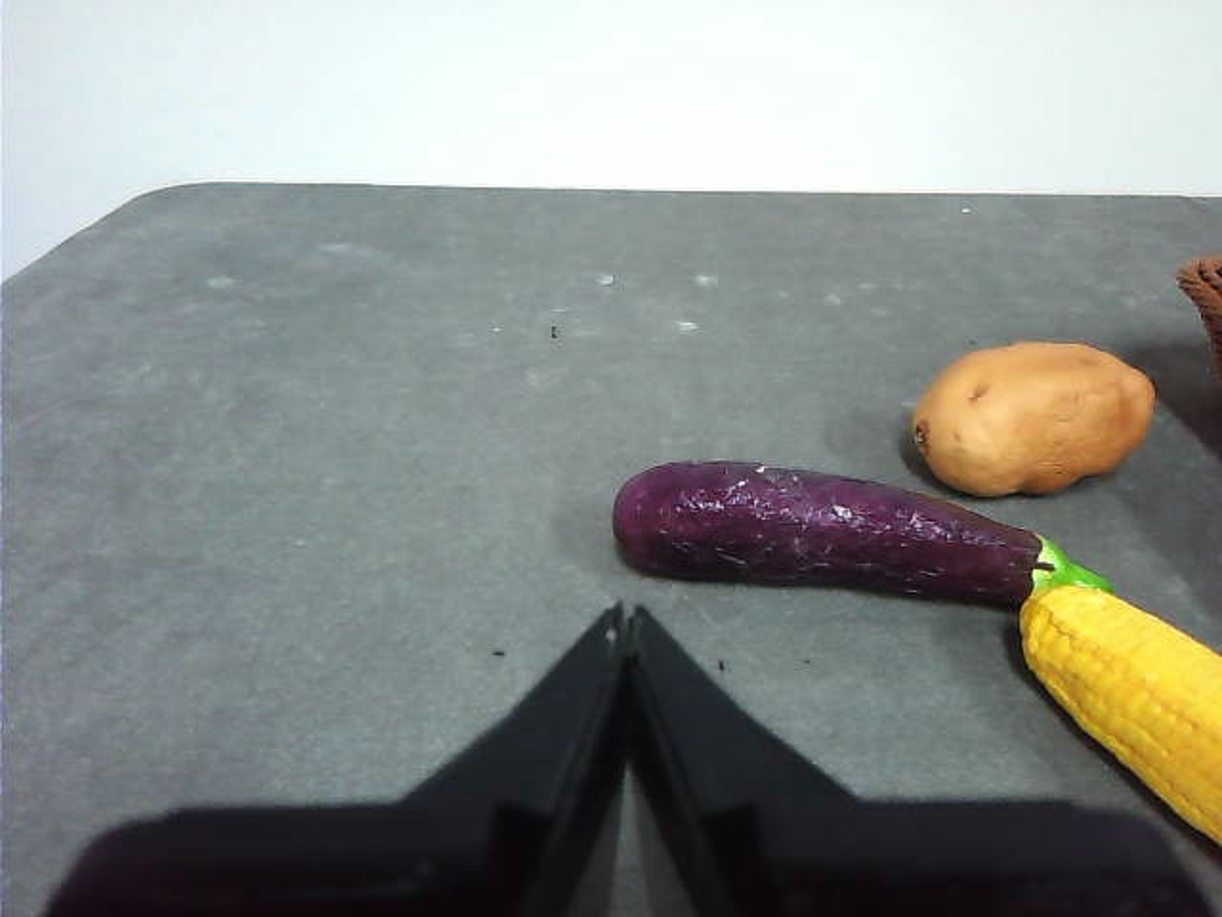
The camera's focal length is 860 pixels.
If a tool must reach the purple eggplant from the side not facing the tan potato, is that left or right, from the camera's view? left
To place a cup beside the tan potato on the side away from the purple eggplant, should it go left or right of the tan potato in the image? right
